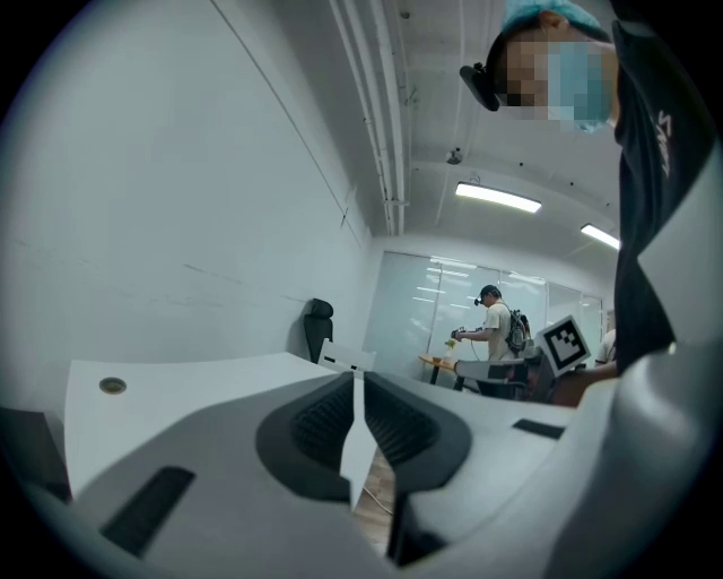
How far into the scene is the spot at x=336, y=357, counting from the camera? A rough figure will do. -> Along the camera's viewing axis, the spot at x=336, y=357 is 42 in out.
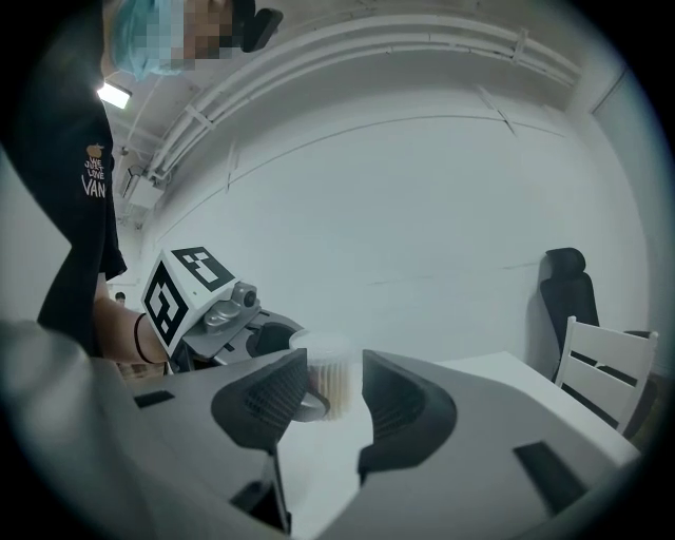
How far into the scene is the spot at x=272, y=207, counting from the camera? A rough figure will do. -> Along the camera's viewing axis, the spot at x=272, y=207 is 42 in out.
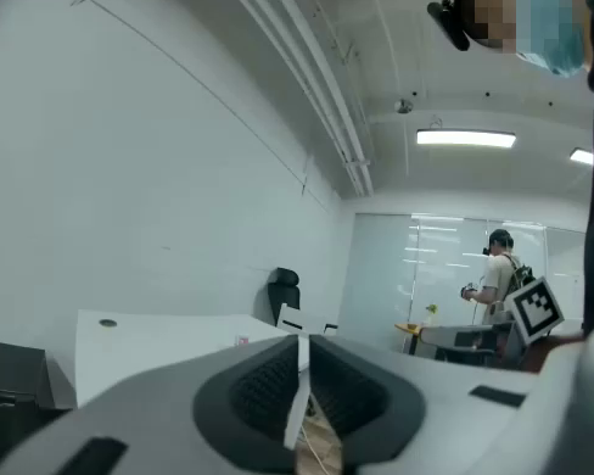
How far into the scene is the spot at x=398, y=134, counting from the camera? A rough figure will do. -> Along the camera's viewing axis, the spot at x=398, y=134 is 101 in out.
